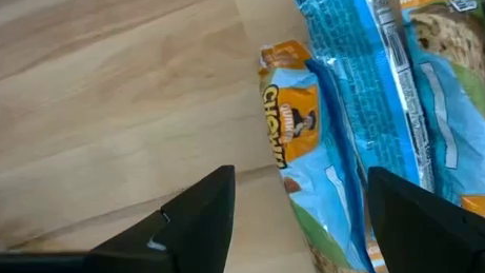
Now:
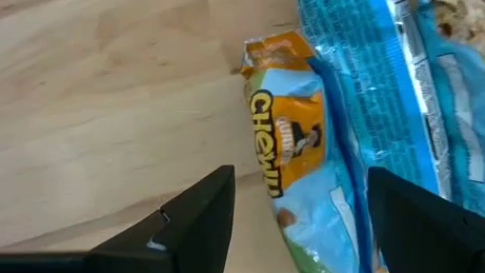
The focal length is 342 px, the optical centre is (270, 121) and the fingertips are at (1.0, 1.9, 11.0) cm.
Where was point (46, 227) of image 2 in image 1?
[117, 204]
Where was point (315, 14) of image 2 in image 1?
[319, 32]
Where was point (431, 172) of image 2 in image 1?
[413, 160]
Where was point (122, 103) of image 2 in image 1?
[177, 107]
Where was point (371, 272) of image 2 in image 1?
[364, 240]
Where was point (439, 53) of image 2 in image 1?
[420, 61]
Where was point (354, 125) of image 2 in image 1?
[350, 120]
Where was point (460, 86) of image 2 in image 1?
[437, 89]
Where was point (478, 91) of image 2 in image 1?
[450, 93]
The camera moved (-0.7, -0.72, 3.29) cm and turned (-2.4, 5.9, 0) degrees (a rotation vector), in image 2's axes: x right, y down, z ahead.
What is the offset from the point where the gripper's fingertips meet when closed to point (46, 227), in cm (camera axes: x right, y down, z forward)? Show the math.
In image 1: (117, 204)
Lens distortion: small
Corrected for the turn = (117, 204) rotated by (2.4, -5.9, 0) degrees = (74, 193)
Parallax in y = 193 - 227 = -34 px
Pixels from centre = 193 - 121 = 72 px
Depth = (focal length · move down - pixels from centre · move ahead) / parallax = (342 · (-0.72) - 72 · 3.29) / (-34) = (-246.24 - 236.88) / (-34) = -483.12 / (-34) = 14.2 cm
Right of the camera = (x - centre x) · depth / focal length = (46 - 270) · 14.2 / 342 = -9.3 cm
Down from the camera = (y - centre y) · depth / focal length = (227 - 121) · 14.2 / 342 = 4.4 cm
From the fingertips = (right, down, depth) - fingertips = (-9.3, 4.4, 14.2) - (1.0, 1.9, 11.0) = (-10.3, 2.5, 3.2) cm
Would the fingertips close on that exact spot? no
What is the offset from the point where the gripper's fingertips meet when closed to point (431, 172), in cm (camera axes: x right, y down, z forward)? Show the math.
In image 1: (413, 160)
Lens distortion: small
Corrected for the turn = (413, 160) rotated by (2.4, -5.9, 0) degrees = (373, 144)
Parallax in x = 373 - 431 = -58 px
Pixels from centre = 373 - 270 = 103 px
Depth = (focal length · move right - pixels from centre · move ahead) / parallax = (342 · (-0.7) - 103 · 3.29) / (-58) = (-239.4 - 338.87) / (-58) = -578.27 / (-58) = 10.0 cm
Right of the camera = (x - centre x) · depth / focal length = (431 - 270) · 10.0 / 342 = 4.7 cm
Down from the camera = (y - centre y) · depth / focal length = (172 - 121) · 10.0 / 342 = 1.5 cm
From the fingertips = (right, down, depth) - fingertips = (4.7, 1.5, 10.0) - (1.0, 1.9, 11.0) = (3.7, -0.4, -1.0) cm
Would the fingertips close on that exact spot? maybe
